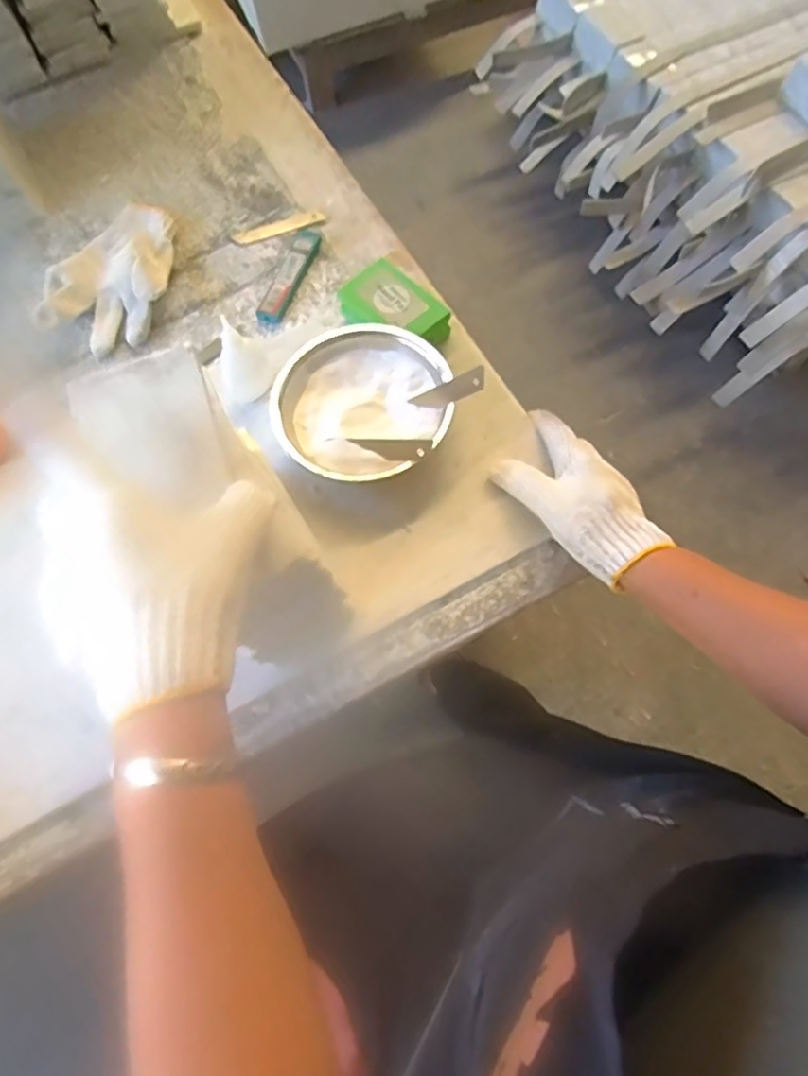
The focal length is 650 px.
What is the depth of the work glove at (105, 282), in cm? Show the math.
Endpoints: (156, 206), (96, 359)
Real size ≈ 16.1 cm
Apparent size = sqrt((156 - 96)^2 + (359 - 206)^2) = 164 px
Depth = focal length * real size / apparent size = 650 * 16.1 / 164 = 63.8 cm
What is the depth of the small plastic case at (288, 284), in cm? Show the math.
Endpoints: (312, 229), (262, 324)
Real size ≈ 10.6 cm
Apparent size = sqrt((312 - 262)^2 + (324 - 229)^2) = 107 px
Depth = focal length * real size / apparent size = 650 * 10.6 / 107 = 64.4 cm
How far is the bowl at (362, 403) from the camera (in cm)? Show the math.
Endpoints: (268, 405), (455, 405)
Real size ≈ 15.9 cm
Apparent size = 455 - 268 = 187 px
Depth = focal length * real size / apparent size = 650 * 15.9 / 187 = 55.3 cm
